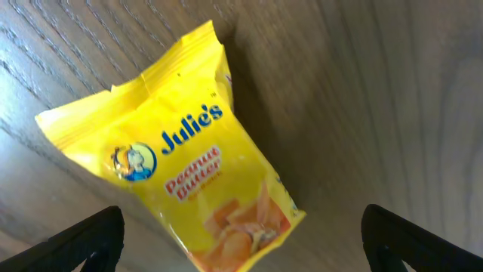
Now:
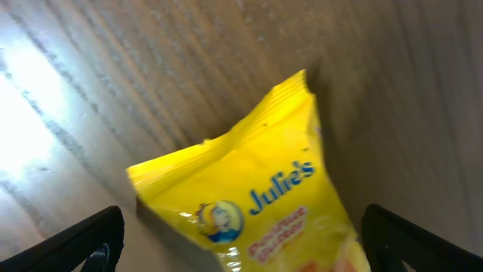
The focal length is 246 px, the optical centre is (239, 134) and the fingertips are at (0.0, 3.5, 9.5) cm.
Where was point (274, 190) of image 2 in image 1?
[185, 131]
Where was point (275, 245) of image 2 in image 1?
[193, 184]
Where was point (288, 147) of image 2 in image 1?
[197, 92]
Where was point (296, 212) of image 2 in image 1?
[210, 152]
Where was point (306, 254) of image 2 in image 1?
[227, 192]
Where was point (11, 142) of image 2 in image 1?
out of view
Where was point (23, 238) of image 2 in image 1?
out of view
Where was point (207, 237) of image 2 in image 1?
[123, 177]
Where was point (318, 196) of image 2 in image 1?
[228, 137]
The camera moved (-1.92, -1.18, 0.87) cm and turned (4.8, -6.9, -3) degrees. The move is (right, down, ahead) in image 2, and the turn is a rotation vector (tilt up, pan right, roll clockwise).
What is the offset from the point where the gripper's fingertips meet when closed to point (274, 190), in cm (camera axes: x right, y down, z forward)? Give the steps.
Match in image 1: (185, 131)
Lens distortion: small
Without the rotation = (185, 131) rotated by (-4.8, 6.9, 3) degrees = (215, 150)
Parallax in x = 215 - 274 = -59 px
Pixels from centre = 215 - 239 = -24 px
Depth = (focal length × move right - pixels from centre × move ahead) / parallax = (246 × (-1.92) - (-24) × 0.87) / (-59) = (-472.32 - (-20.88)) / (-59) = -451.44 / (-59) = 7.7 cm
Right of the camera = (x - centre x) × depth / focal length = (274 - 239) × 7.7 / 246 = 1.1 cm
Down from the camera = (y - centre y) × depth / focal length = (190 - 134) × 7.7 / 246 = 1.8 cm
Offset = (right, down, depth) - fingertips = (1.1, 1.8, 7.7) - (0.0, 3.5, 9.5) = (1.1, -1.7, -1.8) cm
Would closing now pinch that exact spot? no
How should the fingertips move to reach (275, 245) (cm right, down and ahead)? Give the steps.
Match in image 1: (193, 184)
Lens distortion: small
Without the rotation = (193, 184) rotated by (-4.8, 6.9, 3) degrees = (219, 203)
Parallax in x = 219 - 275 = -56 px
Pixels from centre = 219 - 239 = -20 px
Depth = (focal length × move right - pixels from centre × move ahead) / parallax = (246 × (-1.92) - (-20) × 0.87) / (-56) = (-472.32 - (-17.4)) / (-56) = -454.92 / (-56) = 8.1 cm
Right of the camera = (x - centre x) × depth / focal length = (275 - 239) × 8.1 / 246 = 1.2 cm
Down from the camera = (y - centre y) × depth / focal length = (245 - 134) × 8.1 / 246 = 3.7 cm
Offset = (right, down, depth) - fingertips = (1.2, 3.7, 8.1) - (0.0, 3.5, 9.5) = (1.2, 0.2, -1.4) cm
Would closing now pinch that exact spot? yes
